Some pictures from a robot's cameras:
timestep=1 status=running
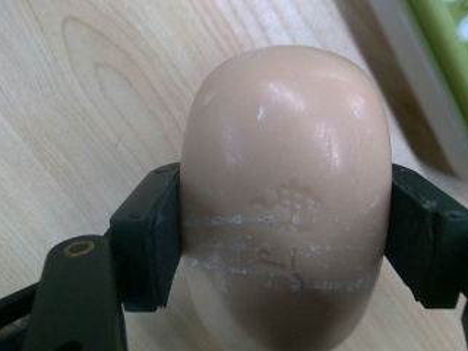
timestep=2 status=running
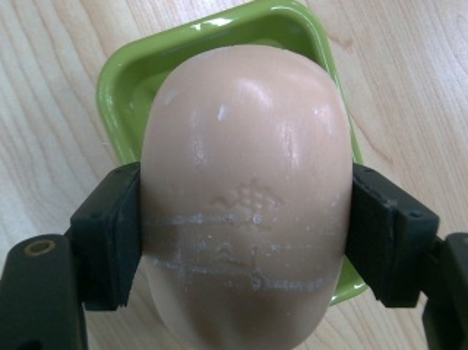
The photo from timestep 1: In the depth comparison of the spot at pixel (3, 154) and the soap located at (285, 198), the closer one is the soap located at (285, 198).
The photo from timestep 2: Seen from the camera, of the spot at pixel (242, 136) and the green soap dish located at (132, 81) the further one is the green soap dish located at (132, 81).
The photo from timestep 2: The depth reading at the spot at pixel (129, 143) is 122 mm.
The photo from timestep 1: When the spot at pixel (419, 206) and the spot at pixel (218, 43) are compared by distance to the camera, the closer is the spot at pixel (419, 206).
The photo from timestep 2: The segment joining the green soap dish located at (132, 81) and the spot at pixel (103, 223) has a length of 78 mm.
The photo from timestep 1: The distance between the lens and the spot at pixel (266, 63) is 76 mm.
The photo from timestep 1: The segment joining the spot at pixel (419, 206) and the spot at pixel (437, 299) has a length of 22 mm.
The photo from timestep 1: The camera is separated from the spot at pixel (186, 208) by 87 mm.
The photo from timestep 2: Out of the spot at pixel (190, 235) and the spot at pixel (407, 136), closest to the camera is the spot at pixel (190, 235).
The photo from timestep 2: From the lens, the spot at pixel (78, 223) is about 65 mm away.
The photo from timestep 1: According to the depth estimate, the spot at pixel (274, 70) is 74 mm from the camera.
